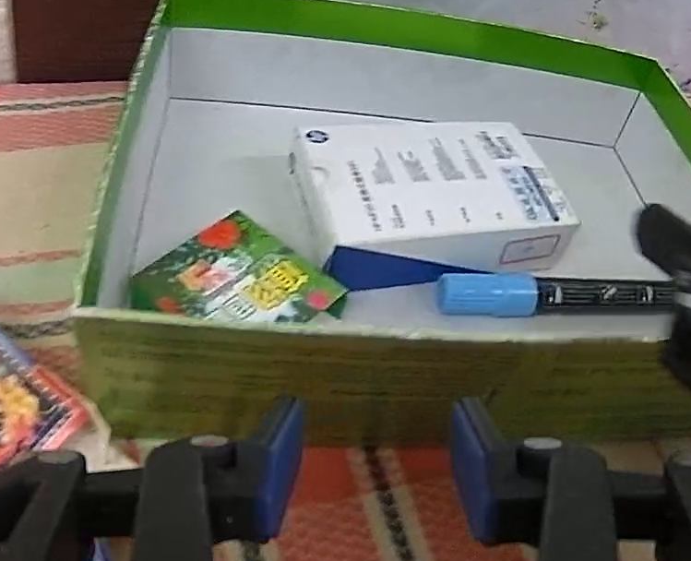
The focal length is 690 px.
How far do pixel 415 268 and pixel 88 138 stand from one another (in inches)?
7.10

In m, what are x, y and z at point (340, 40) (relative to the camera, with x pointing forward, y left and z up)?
(0.338, 0.003, 0.122)

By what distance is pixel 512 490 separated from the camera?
0.330 ft

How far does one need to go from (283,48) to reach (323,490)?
22.2 centimetres

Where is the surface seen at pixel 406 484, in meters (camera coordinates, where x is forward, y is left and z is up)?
(0.233, -0.021, -0.071)

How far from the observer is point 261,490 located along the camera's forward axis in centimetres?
10.1

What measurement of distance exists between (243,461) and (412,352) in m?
0.095

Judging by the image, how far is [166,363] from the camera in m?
0.193

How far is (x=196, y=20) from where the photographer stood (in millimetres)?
323

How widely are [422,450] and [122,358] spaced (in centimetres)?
11.3

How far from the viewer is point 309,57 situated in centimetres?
34.3

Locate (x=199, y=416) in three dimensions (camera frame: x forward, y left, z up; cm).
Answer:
(21.8, 4.7, -4.4)

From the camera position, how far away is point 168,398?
0.680 feet

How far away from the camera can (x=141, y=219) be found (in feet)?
0.957

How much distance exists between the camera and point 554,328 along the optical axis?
0.284m

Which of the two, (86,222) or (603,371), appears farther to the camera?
(86,222)

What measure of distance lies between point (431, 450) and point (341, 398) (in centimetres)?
5.2

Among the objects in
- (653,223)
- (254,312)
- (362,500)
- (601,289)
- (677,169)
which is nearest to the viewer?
(653,223)

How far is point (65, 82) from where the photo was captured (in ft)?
1.217

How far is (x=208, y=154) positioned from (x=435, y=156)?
11.1cm

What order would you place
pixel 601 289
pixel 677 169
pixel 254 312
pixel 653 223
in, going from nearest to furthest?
pixel 653 223, pixel 254 312, pixel 601 289, pixel 677 169

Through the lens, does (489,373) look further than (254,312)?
No

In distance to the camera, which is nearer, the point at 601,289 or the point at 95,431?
the point at 95,431
